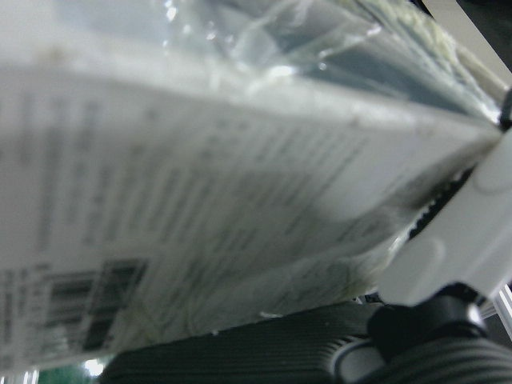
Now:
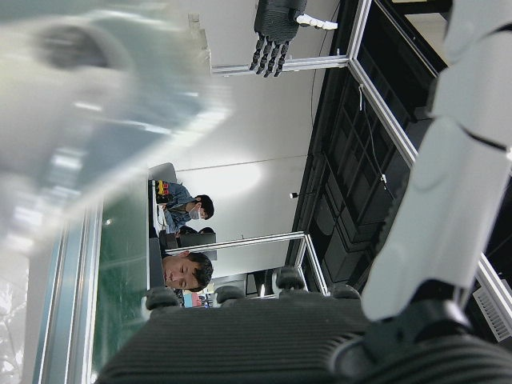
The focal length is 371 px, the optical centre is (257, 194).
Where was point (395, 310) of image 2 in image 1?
on the gripper
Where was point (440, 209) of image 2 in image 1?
moved
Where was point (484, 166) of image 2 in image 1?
out of view
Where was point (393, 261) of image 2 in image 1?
on the gripper
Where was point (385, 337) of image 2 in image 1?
on the gripper
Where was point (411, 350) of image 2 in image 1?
on the gripper
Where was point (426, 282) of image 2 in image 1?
on the gripper
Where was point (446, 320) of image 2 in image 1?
on the gripper
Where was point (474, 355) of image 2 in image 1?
on the gripper
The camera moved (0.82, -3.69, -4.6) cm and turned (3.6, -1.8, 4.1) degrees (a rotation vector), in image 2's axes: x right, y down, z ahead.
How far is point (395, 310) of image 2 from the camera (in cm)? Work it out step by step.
Same point in image 1: it moves with the camera, so can't triangulate
Depth ≈ 7.7 cm
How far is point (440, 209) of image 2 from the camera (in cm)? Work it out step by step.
Same point in image 1: it moved, so can't triangulate
Depth ≈ 7.3 cm
